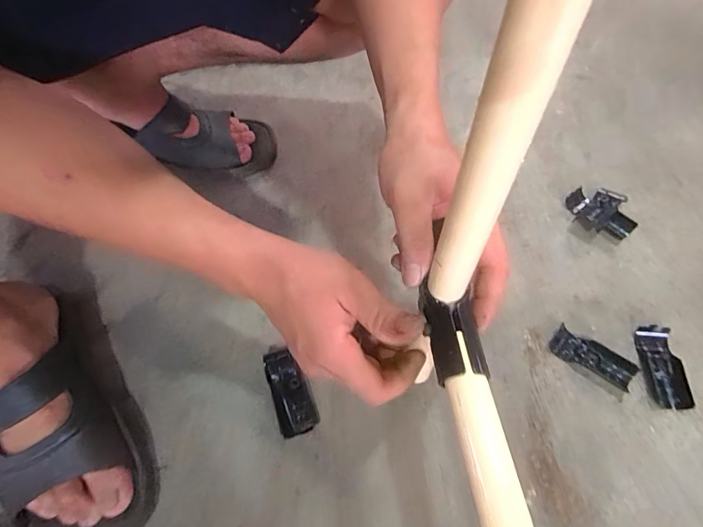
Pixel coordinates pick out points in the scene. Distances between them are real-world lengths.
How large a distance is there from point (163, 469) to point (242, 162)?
374mm

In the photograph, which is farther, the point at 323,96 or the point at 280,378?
the point at 323,96

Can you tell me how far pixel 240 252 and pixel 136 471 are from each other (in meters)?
0.24

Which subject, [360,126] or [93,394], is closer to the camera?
[93,394]

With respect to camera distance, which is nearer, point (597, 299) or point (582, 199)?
point (597, 299)

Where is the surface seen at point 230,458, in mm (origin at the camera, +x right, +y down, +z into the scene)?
(-114, 184, 407)

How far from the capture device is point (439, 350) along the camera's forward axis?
0.29m

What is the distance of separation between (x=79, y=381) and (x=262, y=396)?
0.17 metres

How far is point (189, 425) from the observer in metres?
0.42

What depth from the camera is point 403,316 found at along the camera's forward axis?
27.6cm

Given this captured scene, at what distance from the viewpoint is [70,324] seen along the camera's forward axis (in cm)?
44.9

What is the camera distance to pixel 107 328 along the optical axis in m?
0.48

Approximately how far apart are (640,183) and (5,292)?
2.409 ft

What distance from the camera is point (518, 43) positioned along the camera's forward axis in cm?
15.2

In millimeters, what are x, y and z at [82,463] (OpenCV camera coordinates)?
(-231, 171, 369)

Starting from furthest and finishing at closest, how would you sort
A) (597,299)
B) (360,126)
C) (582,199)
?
(360,126) > (582,199) > (597,299)

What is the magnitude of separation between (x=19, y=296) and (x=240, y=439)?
9.92 inches

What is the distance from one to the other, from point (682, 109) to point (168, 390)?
0.80m

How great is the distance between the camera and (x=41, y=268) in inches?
20.67

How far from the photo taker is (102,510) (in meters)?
0.37

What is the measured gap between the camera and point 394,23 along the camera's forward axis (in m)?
0.33

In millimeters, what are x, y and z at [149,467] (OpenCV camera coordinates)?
(-187, 188, 399)

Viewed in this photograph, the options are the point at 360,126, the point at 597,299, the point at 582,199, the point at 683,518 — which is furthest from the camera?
the point at 360,126
